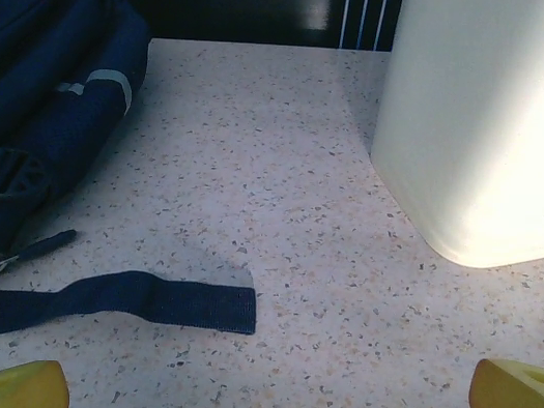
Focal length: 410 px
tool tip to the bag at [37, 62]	243 millimeters.
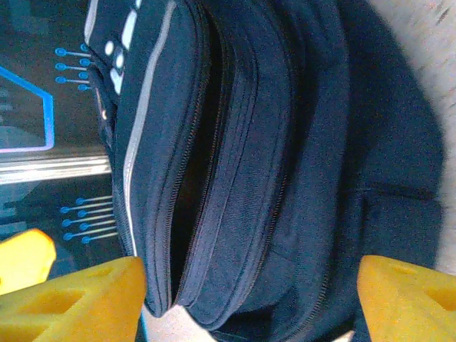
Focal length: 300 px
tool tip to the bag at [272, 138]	66 millimeters.
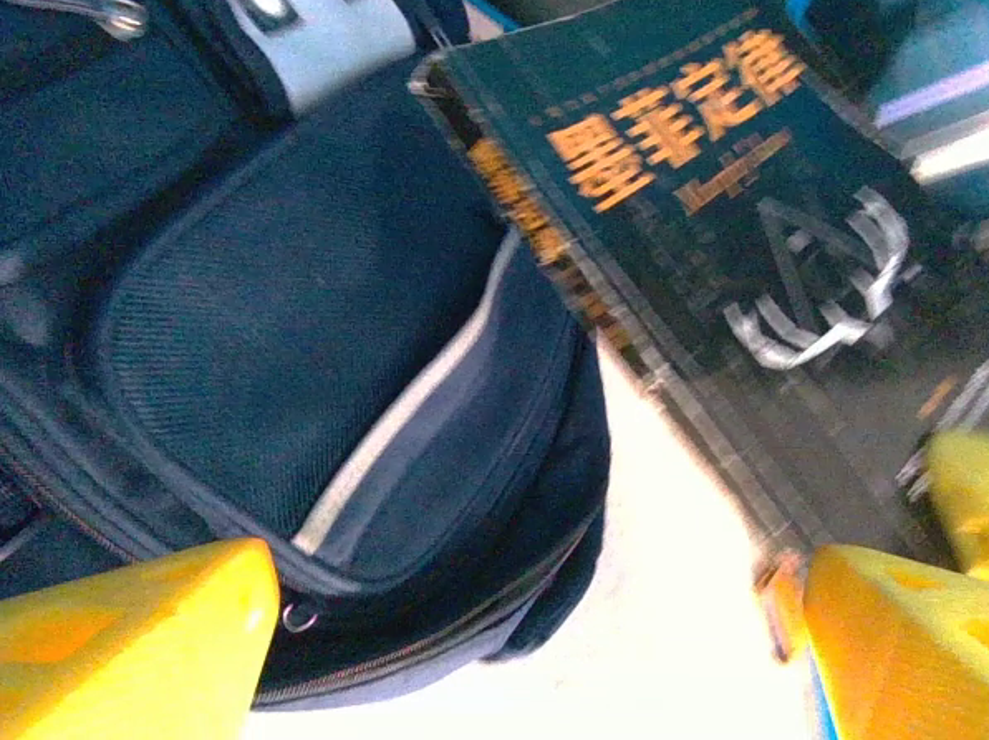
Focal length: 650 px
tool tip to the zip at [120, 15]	226 millimeters.
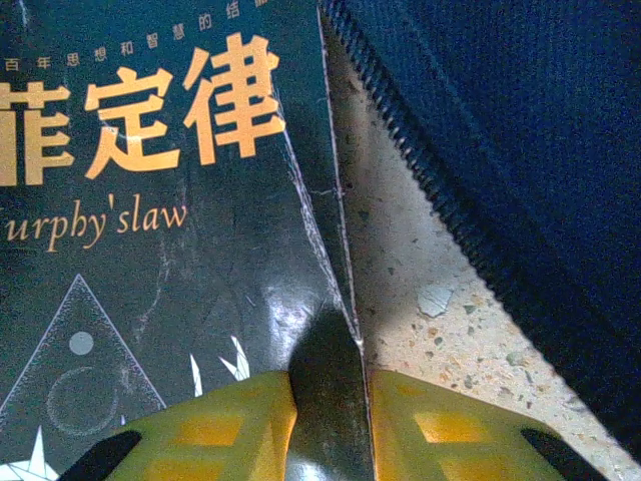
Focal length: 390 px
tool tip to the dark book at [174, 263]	49 millimeters.
